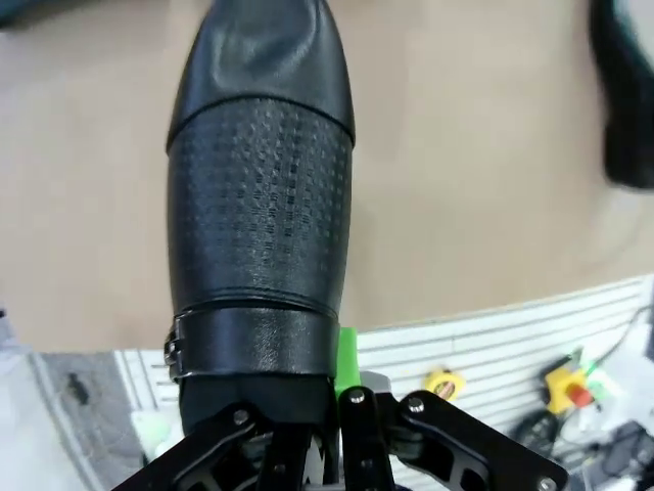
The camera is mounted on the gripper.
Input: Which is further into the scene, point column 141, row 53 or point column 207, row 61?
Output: Point column 141, row 53
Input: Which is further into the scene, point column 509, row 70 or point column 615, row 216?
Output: Point column 615, row 216
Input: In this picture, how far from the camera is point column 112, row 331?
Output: Approximately 0.346 metres
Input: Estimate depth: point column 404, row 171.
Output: Approximately 0.344 metres
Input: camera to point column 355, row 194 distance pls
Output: Approximately 0.345 metres
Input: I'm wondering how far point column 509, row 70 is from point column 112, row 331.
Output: Approximately 0.505 metres
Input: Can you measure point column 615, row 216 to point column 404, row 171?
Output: Approximately 0.314 metres
